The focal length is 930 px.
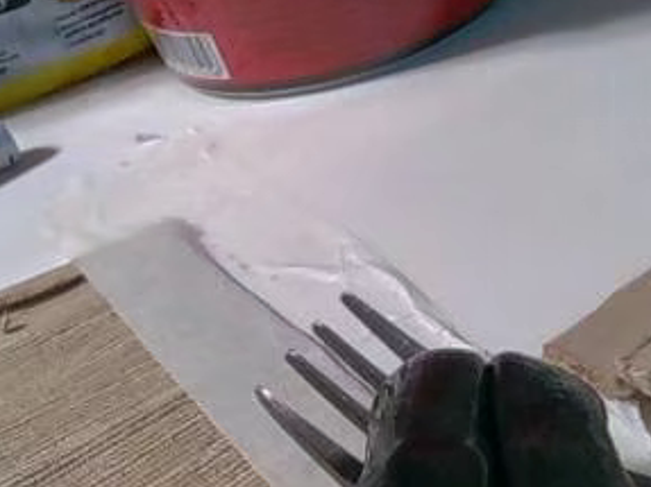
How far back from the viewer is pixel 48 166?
0.843ft

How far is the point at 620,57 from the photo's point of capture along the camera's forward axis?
21.7 cm

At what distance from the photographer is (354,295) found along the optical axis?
0.17m

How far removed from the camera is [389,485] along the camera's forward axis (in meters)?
0.07

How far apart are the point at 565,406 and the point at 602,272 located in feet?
0.24

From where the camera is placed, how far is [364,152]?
21.4 cm

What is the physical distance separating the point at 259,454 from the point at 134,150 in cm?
13.4

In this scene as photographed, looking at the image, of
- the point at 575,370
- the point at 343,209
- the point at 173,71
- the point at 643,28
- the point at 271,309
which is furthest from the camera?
the point at 173,71

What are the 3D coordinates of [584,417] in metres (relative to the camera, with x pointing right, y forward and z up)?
(0.024, 0.082, -0.016)

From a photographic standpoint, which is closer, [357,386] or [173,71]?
[357,386]

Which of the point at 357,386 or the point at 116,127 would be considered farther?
the point at 116,127

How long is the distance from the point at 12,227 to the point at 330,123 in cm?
8.2

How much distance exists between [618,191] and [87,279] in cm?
10.9

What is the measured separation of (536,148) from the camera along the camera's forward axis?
0.632 feet

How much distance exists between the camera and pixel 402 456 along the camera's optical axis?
7.6 cm

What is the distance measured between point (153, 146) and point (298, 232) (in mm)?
73

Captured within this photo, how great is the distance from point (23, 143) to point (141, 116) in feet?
0.12

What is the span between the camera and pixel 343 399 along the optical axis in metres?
0.14

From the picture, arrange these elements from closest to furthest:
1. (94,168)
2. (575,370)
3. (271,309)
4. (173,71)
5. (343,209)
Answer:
(575,370)
(271,309)
(343,209)
(94,168)
(173,71)

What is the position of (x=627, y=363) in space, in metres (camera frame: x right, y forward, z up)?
(0.044, 0.128, -0.017)

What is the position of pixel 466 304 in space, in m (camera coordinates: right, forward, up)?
(0.024, 0.155, -0.011)

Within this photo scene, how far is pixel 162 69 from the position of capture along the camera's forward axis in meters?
0.29
